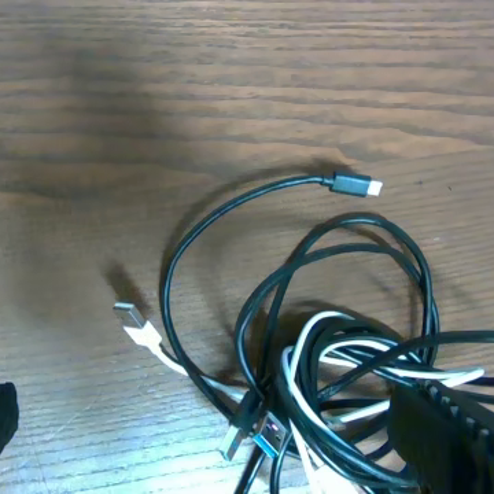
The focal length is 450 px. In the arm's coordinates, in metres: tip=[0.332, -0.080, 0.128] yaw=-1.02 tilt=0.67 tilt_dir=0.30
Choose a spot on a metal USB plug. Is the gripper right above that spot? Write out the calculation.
Metal USB plug: pixel (131, 316)
Where the gripper would land: (151, 363)
Offset right in the image ≈ -0.012 m
Offset up in the image ≈ 0.022 m
Image right, in the arm's axes = (cos(yaw), sin(yaw)) = (cos(-1.02), sin(-1.02)) = (0.523, -0.852)
Image up, in the arm's axes = (-sin(yaw), cos(yaw)) = (0.852, 0.523)
Move = offset right × image right + offset up × image up = -0.012 × (0.523, -0.852) + 0.022 × (0.852, 0.523) = (0.012, 0.022) m
Goal = tip + move = (0.332, -0.080) + (0.012, 0.022) = (0.344, -0.058) m
Distance to move = √(0.012² + 0.022²) = 0.025 m
Lined up (within 0.02 m)? 0.025 ≥ 0.02, so no
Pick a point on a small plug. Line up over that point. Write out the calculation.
Small plug: pixel (357, 185)
Where the gripper would land: (151, 363)
Offset right in the image ≈ 0.105 m
Offset up in the image ≈ 0.093 m
Image right, in the arm's axes = (cos(yaw), sin(yaw)) = (cos(-1.02), sin(-1.02)) = (0.523, -0.852)
Image up, in the arm's axes = (-sin(yaw), cos(yaw)) = (0.852, 0.523)
Move = offset right × image right + offset up × image up = 0.105 × (0.523, -0.852) + 0.093 × (0.852, 0.523) = (0.134, -0.041) m
Goal = tip + move = (0.332, -0.080) + (0.134, -0.041) = (0.466, -0.121) m
Distance to move = √(0.134² + (-0.041)²) = 0.140 m
Lined up to begin with (within 0.02 m)? 0.140 ≥ 0.02, so no
